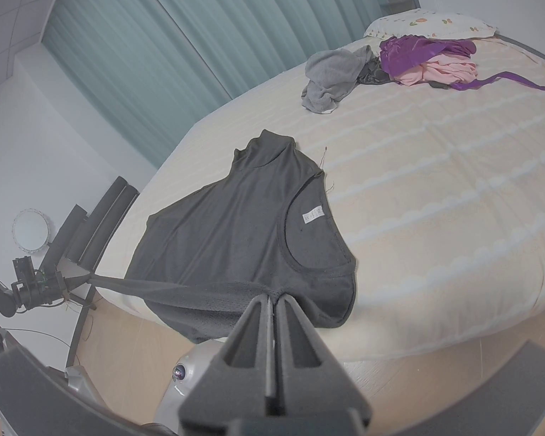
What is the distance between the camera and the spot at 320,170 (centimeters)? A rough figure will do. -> Roughly 31 centimeters
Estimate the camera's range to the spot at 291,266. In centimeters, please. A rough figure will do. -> Roughly 24 centimeters
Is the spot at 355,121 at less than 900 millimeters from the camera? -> Yes
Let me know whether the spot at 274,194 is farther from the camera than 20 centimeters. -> Yes
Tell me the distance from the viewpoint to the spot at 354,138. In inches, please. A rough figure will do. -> Roughly 13 inches
